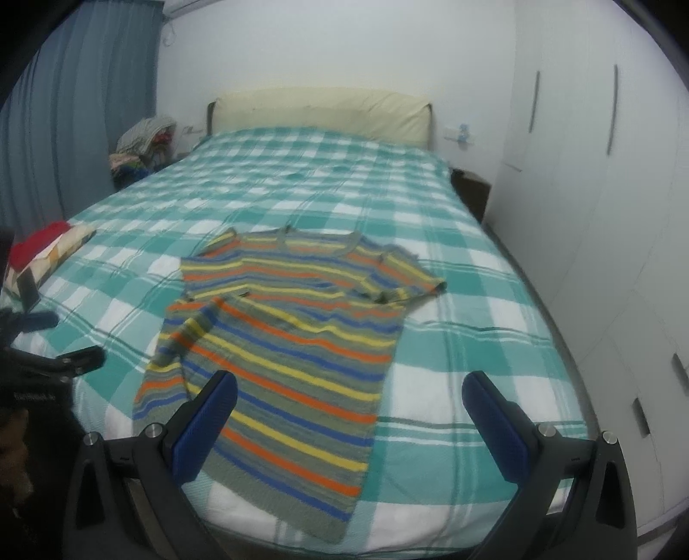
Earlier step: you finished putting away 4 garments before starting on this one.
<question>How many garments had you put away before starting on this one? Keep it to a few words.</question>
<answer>4 garments</answer>
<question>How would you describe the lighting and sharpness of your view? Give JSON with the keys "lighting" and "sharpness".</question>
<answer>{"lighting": "dim", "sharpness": "slightly soft"}</answer>
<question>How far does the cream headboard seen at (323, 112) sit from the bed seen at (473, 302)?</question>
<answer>1614 millimetres</answer>
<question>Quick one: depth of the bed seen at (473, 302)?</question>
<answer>419 millimetres</answer>
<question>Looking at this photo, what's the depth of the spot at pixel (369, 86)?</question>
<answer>1418 millimetres</answer>
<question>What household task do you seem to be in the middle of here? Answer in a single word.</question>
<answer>Folding</answer>
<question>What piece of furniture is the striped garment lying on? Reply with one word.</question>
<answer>Bed</answer>
